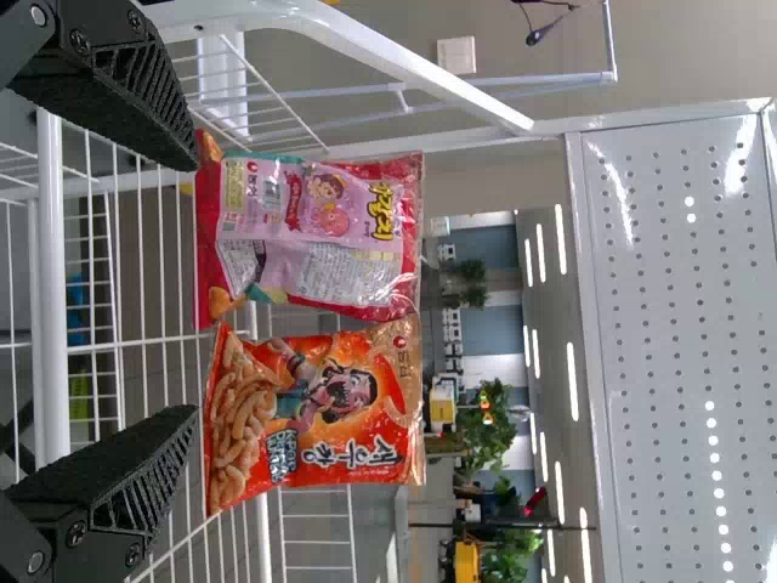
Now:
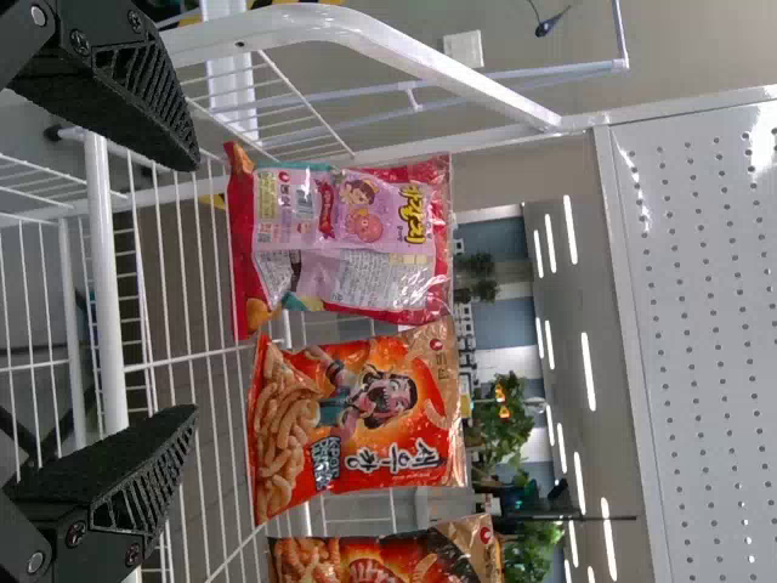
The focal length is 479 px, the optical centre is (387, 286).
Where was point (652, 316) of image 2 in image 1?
[614, 322]
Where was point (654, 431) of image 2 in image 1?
[612, 437]
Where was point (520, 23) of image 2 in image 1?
[514, 31]
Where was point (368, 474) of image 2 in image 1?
[324, 468]
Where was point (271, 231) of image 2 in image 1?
[236, 220]
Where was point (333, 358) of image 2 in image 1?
[295, 351]
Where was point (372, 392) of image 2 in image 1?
[331, 387]
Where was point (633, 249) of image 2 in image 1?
[598, 256]
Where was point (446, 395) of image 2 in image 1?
[407, 393]
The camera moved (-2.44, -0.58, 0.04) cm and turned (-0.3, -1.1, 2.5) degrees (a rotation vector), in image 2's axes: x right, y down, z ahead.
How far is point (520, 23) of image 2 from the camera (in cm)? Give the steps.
Match in image 1: (514, 31)
Lens distortion: small
With the camera's turn undone = (514, 31) rotated by (0.3, 1.1, -2.5) degrees = (513, 21)
Parallax in x = 513 - 520 = -7 px, too small to triangulate
Depth by eye ≈ 145.6 cm
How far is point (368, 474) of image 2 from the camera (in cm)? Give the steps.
Match in image 1: (324, 468)
Lens distortion: small
With the camera's turn undone = (324, 468) rotated by (0.3, 1.1, -2.5) degrees = (341, 467)
Parallax in x = 341 - 368 = -27 px
Pixels from centre = 341 - 387 = -46 px
Depth = (focal length * move right - pixels from centre * move ahead) / parallax = (479 * (-2.44) - (-46) * 0.04) / (-27) = (-1168.76 - (-1.84)) / (-27) = -1166.92 / (-27) = 43.2 cm
